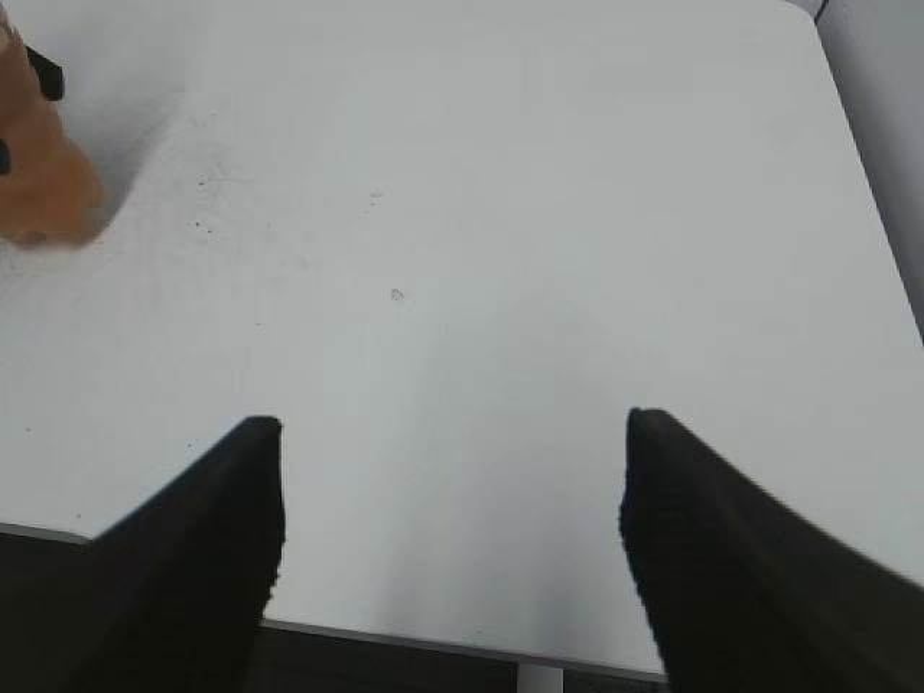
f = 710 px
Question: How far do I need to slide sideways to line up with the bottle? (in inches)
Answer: Probably 8.7 inches left.

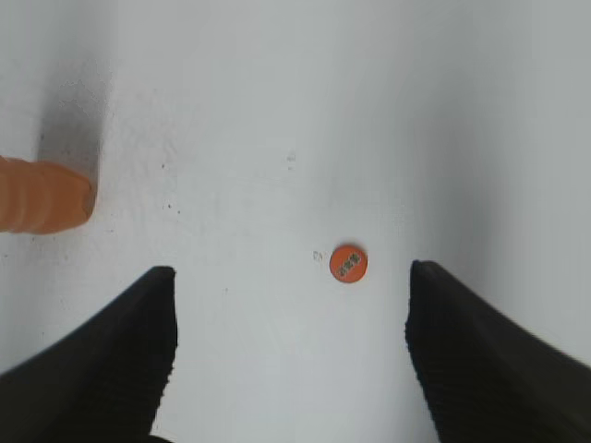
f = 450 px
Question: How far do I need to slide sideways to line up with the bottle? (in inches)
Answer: Probably 6.9 inches left.

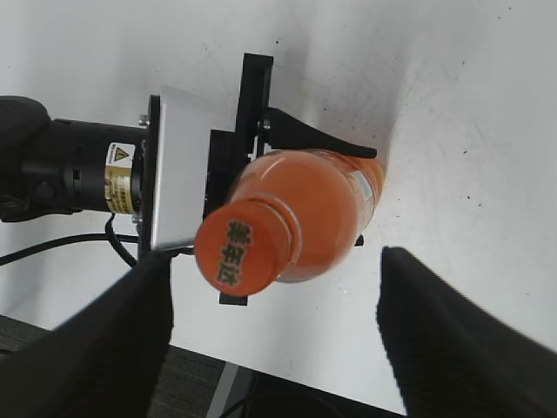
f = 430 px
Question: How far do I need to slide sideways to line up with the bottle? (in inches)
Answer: Probably 0.4 inches right.

